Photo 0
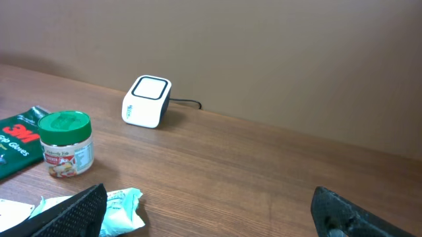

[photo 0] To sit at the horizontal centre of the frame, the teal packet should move right.
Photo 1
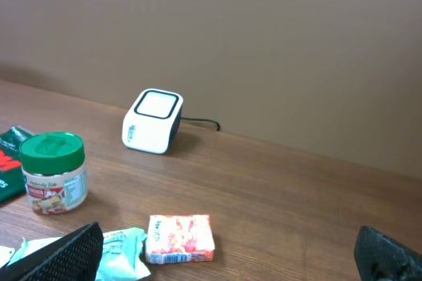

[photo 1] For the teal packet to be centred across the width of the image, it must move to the right.
